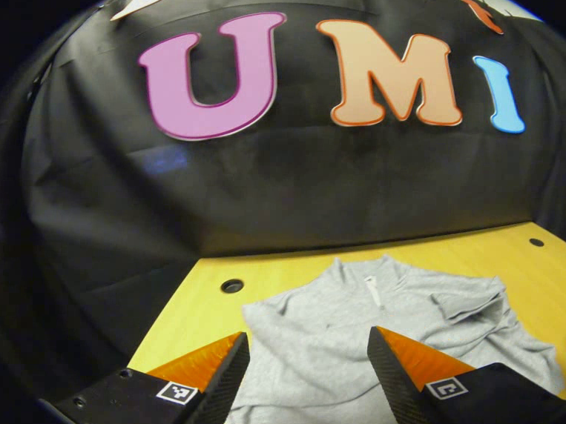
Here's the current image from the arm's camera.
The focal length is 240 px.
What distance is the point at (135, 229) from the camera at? Approximately 496 mm.
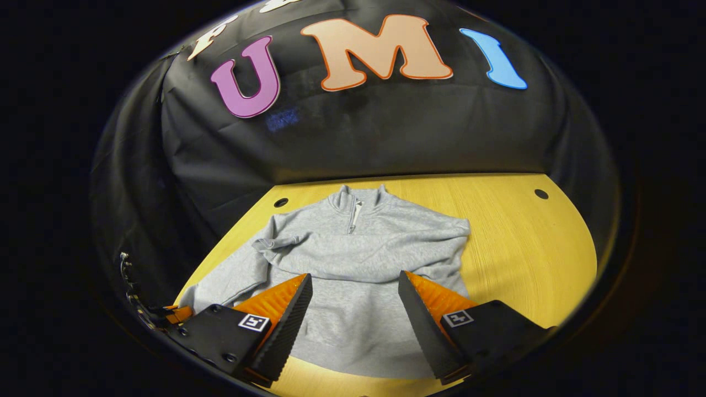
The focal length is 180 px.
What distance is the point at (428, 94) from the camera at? Approximately 369 mm.
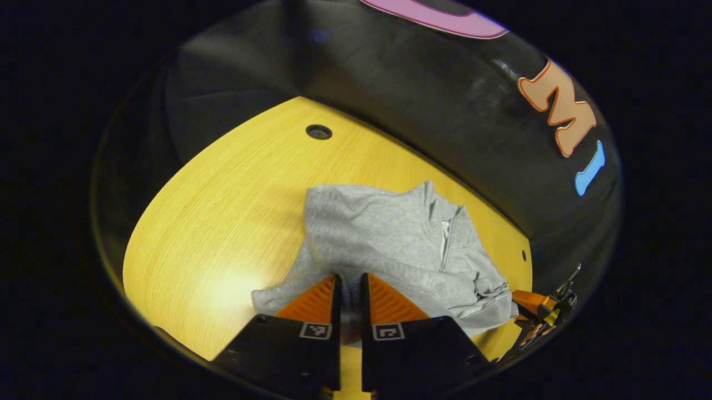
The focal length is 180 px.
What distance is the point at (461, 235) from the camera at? Approximately 280 mm.
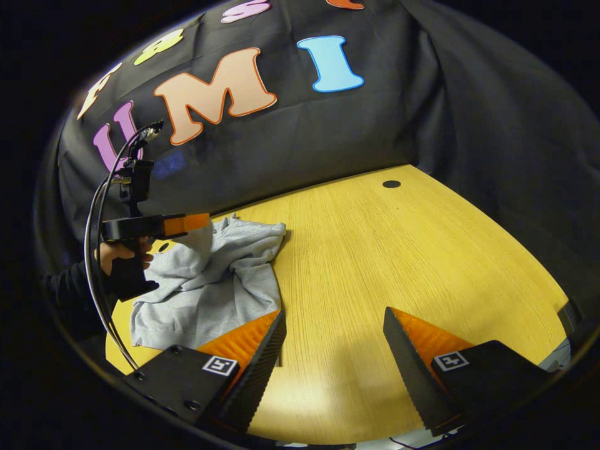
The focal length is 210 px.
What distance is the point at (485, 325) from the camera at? Approximately 144 mm.
